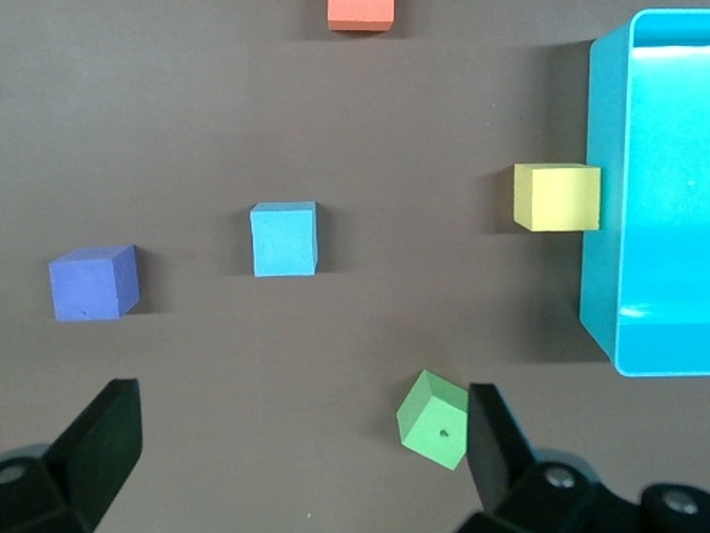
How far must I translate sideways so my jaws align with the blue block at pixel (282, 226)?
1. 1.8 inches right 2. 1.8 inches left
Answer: 2
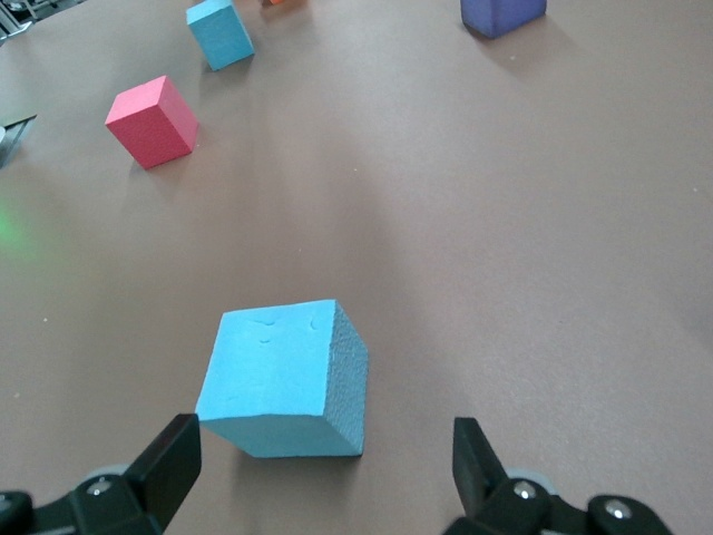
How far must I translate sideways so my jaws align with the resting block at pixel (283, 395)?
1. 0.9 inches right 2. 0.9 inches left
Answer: 2
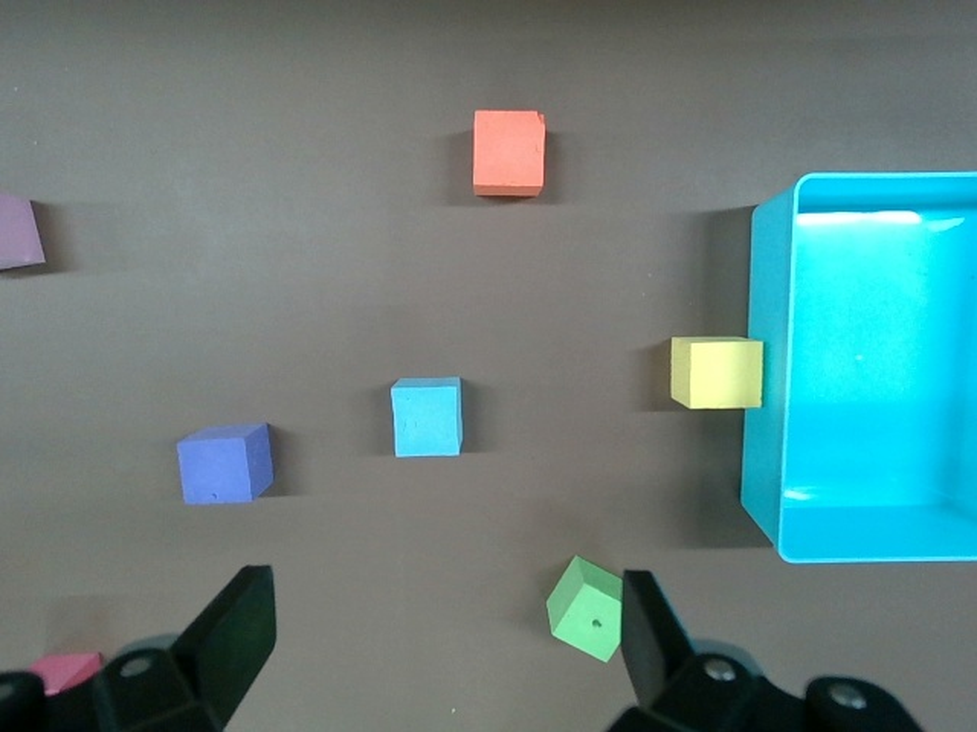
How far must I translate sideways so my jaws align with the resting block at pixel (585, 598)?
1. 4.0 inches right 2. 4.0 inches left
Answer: 1
